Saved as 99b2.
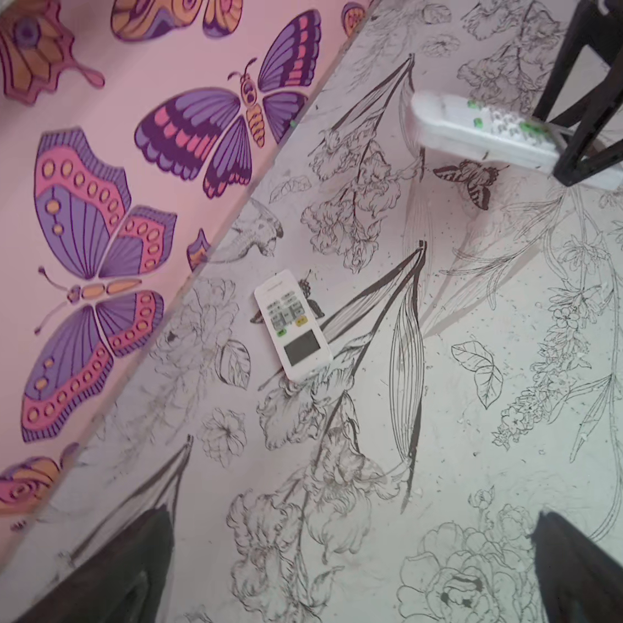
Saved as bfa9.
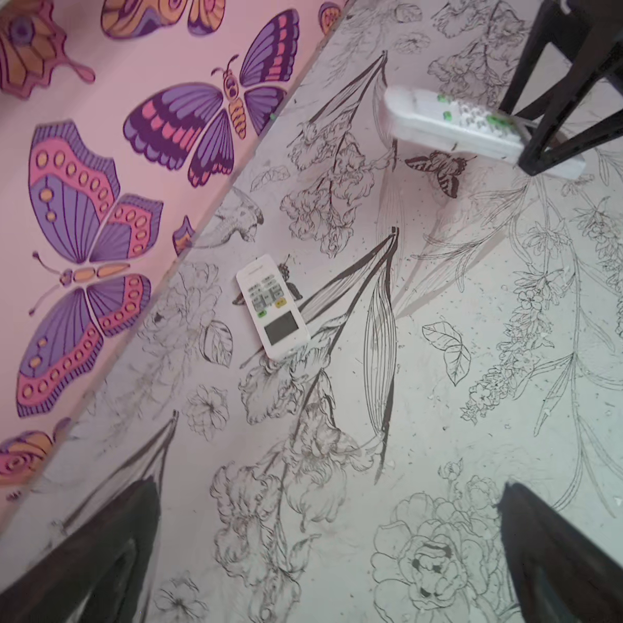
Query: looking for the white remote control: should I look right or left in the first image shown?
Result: Right.
